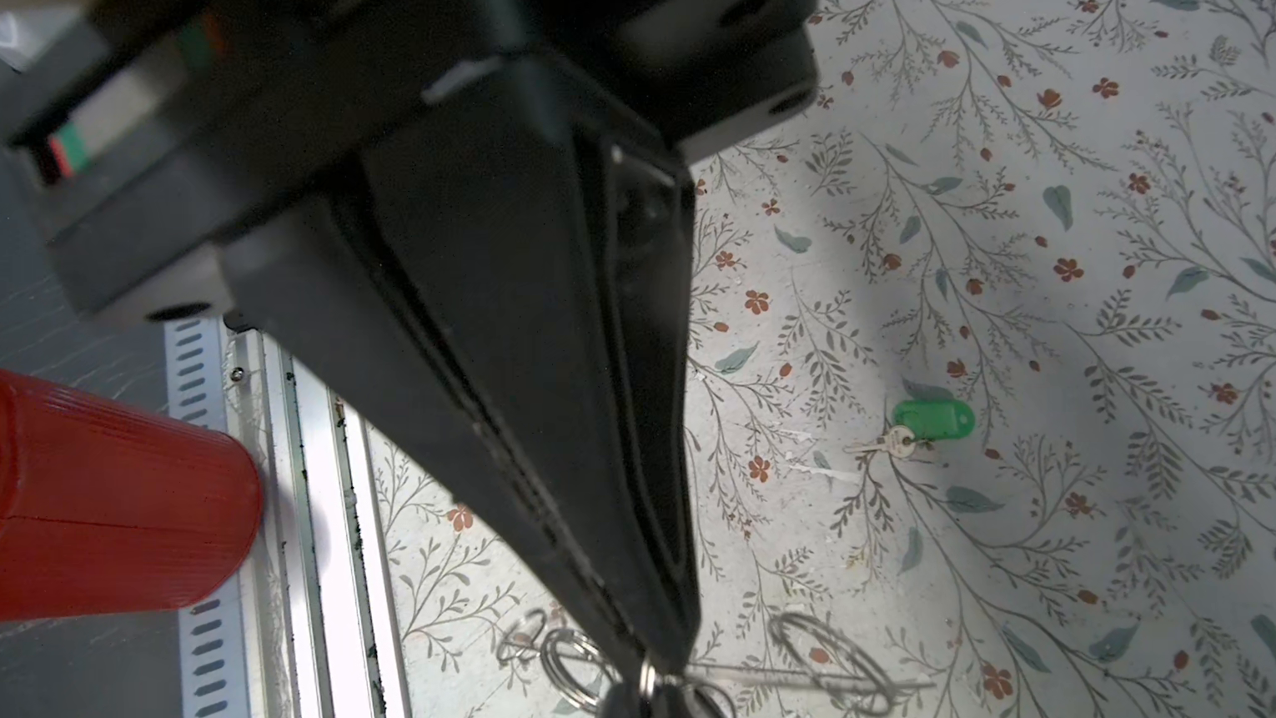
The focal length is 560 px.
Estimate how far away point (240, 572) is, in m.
0.35
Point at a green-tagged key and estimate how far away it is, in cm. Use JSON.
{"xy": [940, 420], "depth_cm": 34.1}
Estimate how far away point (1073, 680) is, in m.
0.30
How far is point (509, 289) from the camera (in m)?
0.06
